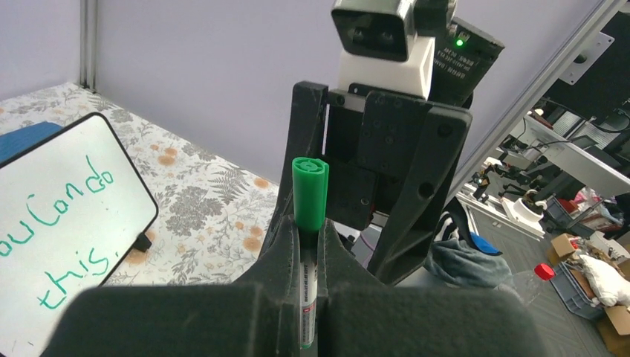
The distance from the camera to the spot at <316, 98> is 19.3 centimetres.
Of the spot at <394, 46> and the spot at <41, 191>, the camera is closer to the spot at <394, 46>.
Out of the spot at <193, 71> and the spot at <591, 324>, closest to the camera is the spot at <193, 71>.
